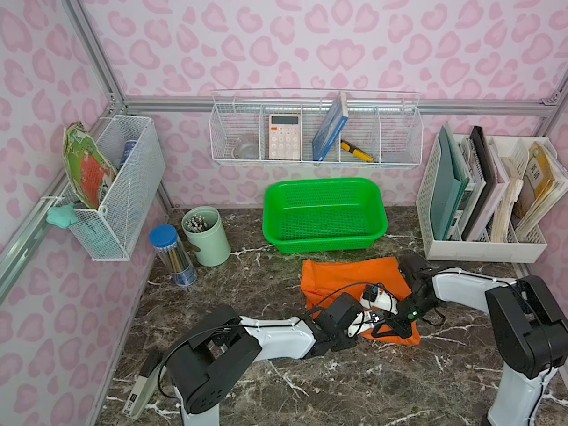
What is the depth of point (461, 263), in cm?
106.8
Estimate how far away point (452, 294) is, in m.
0.68
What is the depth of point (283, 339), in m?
0.58
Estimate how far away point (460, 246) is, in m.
1.03
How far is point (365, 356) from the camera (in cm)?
89.3
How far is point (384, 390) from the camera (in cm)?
84.1
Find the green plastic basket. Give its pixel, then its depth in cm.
(306, 215), 120.8 cm
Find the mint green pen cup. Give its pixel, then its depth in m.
(204, 223), 0.954 m
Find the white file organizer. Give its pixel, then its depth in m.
(461, 196), 0.883 m
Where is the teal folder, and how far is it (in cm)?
(450, 187), 88.2 cm
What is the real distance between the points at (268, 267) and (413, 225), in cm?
50.1
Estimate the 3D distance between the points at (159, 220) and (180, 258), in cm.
35.7
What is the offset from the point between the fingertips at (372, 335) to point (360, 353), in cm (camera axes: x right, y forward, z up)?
-3.4, -0.9, -4.6
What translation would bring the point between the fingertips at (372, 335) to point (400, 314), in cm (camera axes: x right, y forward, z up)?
5.5, -7.3, 6.9
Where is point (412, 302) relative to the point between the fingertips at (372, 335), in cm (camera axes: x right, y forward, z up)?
8.0, -8.1, 9.9
